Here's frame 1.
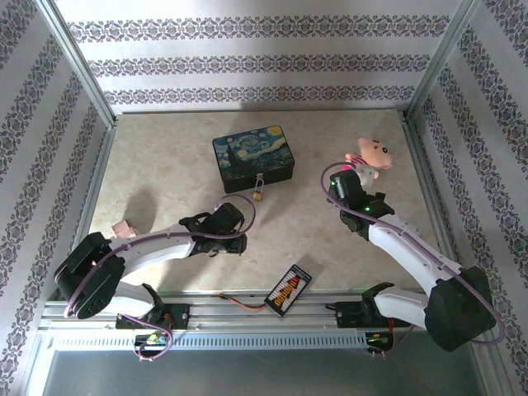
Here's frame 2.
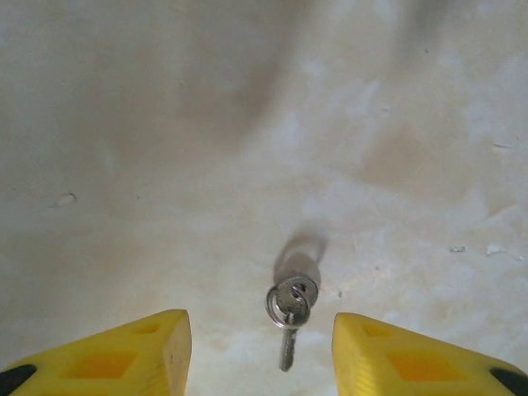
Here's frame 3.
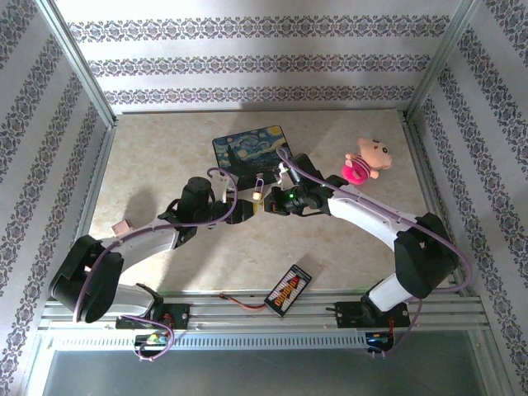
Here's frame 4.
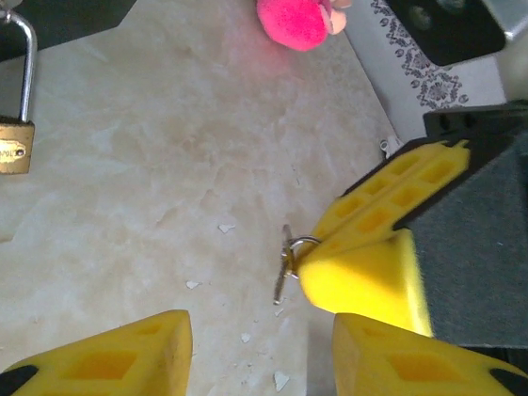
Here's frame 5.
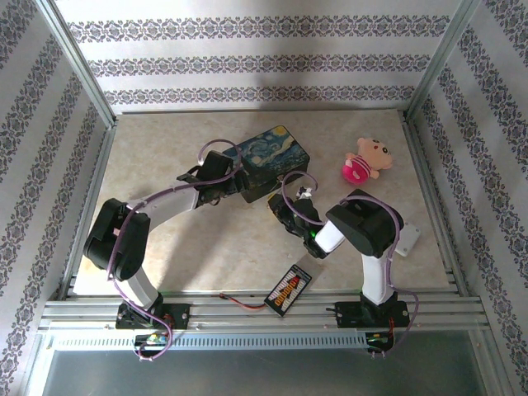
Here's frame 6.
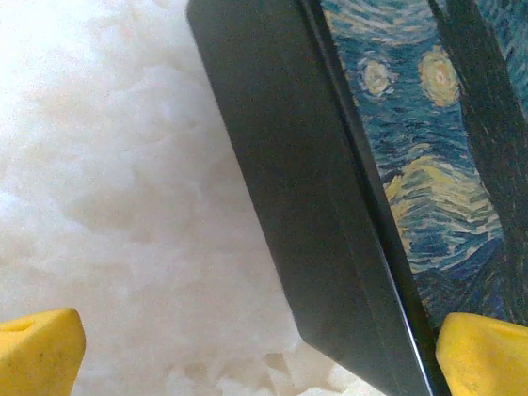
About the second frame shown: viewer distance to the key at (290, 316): 121 mm
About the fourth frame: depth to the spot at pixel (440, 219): 94 mm
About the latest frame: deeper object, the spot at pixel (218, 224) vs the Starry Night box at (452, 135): the spot at pixel (218, 224)
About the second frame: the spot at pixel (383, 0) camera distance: 123 mm
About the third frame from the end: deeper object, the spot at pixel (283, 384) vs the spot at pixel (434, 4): the spot at pixel (283, 384)
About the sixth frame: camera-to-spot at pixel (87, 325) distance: 141 mm
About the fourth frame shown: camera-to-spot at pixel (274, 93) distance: 385 mm
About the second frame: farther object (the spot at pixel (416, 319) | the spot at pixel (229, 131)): the spot at pixel (416, 319)
